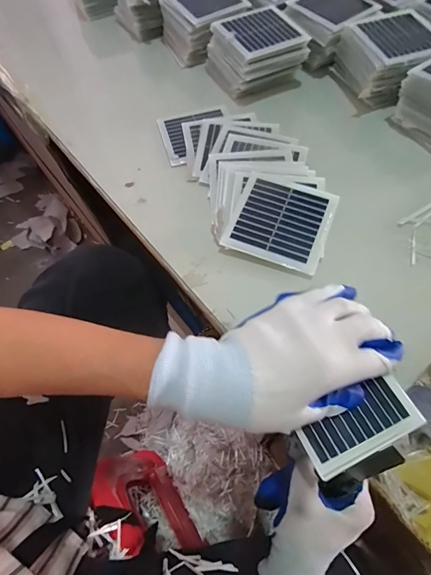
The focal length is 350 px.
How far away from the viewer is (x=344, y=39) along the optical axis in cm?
47.8

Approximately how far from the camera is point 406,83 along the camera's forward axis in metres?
0.412

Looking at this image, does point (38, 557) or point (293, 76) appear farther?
point (293, 76)

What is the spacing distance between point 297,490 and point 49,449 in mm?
267

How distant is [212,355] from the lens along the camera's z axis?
23.7 cm

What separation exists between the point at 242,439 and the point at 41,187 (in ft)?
4.220

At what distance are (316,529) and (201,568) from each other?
0.707ft

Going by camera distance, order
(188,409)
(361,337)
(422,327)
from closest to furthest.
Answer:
1. (188,409)
2. (361,337)
3. (422,327)

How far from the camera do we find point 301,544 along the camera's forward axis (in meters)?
0.269

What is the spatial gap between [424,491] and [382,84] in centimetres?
68.0

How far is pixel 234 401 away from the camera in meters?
0.222

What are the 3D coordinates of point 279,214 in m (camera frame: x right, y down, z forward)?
(0.064, -0.074, 0.358)

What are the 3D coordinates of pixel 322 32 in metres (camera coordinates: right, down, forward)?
(0.140, -0.335, 0.466)

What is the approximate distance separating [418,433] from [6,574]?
0.692m

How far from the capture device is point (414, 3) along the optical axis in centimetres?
47.5

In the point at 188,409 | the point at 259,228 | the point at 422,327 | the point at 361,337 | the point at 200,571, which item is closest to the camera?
the point at 188,409

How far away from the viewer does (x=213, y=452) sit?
893mm

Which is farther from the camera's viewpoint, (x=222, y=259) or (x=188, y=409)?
(x=222, y=259)

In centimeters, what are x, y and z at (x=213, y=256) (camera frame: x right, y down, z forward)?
(-0.2, -3.2, 35.7)

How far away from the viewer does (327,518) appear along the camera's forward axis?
273 millimetres

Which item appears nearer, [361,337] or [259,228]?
[361,337]

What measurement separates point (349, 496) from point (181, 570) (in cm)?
24.5

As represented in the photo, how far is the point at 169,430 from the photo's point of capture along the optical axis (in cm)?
97.0
